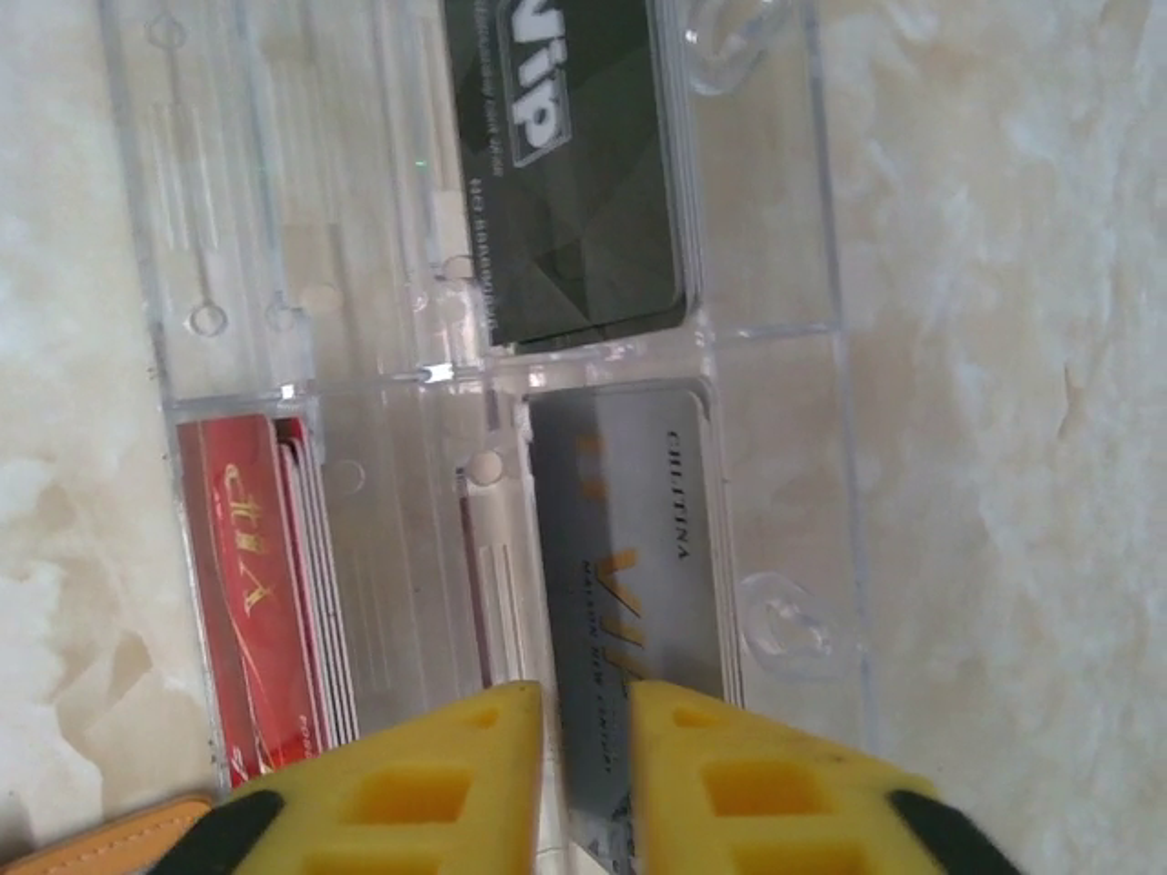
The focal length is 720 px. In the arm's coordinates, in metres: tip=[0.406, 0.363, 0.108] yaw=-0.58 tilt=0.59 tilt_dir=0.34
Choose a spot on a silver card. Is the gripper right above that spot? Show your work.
Silver card: at (629, 586)
Spot straight below the gripper: (444, 587)
Gap right in the picture ≈ 0.011 m
Gap up in the picture ≈ 0.014 m
Picture right, in the arm's axes = (cos(yaw), sin(yaw)) = (cos(-0.58), sin(-0.58)) = (0.836, -0.548)
Picture up, in the arm's axes = (-sin(yaw), cos(yaw)) = (0.548, 0.836)
Move = gap right · picture right + gap up · picture up = 0.011 · (0.836, -0.548) + 0.014 · (0.548, 0.836) = (0.017, 0.006) m
Goal = tip + move = (0.406, 0.363) + (0.017, 0.006) = (0.423, 0.369) m
Distance to move = √(0.017² + 0.006²) = 0.018 m
Lined up (within 0.02 m)? 0.018 < 0.02, so yes
